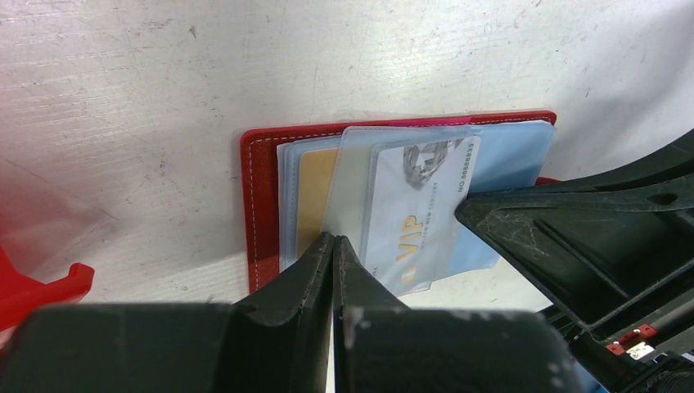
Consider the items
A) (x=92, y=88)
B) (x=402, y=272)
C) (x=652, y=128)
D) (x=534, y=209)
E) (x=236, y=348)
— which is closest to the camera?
(x=236, y=348)

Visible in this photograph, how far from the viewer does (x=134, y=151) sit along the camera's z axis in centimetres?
10.9

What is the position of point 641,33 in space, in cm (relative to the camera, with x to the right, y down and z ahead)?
(15.1, -8.6, 17.9)

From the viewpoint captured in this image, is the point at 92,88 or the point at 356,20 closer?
the point at 92,88

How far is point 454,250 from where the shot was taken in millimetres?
196

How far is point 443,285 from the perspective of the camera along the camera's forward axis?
234 millimetres

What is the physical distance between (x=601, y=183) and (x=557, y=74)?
0.056m

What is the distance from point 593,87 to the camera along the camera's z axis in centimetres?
18.6

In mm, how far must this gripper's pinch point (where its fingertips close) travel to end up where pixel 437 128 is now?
66

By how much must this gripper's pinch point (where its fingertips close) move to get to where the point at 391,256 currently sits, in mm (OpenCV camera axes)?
(28, 11, 27)

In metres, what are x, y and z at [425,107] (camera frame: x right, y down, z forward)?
(0.033, -0.039, 0.147)

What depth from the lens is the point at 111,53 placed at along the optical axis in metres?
0.093

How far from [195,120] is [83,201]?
44 mm

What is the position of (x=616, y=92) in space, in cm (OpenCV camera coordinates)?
(15.3, -6.1, 19.7)

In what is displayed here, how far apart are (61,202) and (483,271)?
236 mm

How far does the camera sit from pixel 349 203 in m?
0.150

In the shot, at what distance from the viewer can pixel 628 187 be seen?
0.521 feet

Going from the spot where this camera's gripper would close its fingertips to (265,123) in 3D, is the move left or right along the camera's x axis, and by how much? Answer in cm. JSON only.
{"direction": "left", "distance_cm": 2.2}

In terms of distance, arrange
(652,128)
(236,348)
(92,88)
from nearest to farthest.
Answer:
1. (236,348)
2. (92,88)
3. (652,128)

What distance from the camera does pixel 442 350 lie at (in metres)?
0.030

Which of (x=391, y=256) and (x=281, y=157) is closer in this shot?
(x=281, y=157)

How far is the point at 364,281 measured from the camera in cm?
9.2

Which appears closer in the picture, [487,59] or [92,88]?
[92,88]

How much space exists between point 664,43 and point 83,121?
272 mm

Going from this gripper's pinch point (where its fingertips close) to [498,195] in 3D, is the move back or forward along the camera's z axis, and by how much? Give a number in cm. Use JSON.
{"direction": "forward", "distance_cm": 2.3}

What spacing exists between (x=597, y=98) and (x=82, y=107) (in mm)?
236

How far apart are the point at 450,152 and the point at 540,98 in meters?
0.061
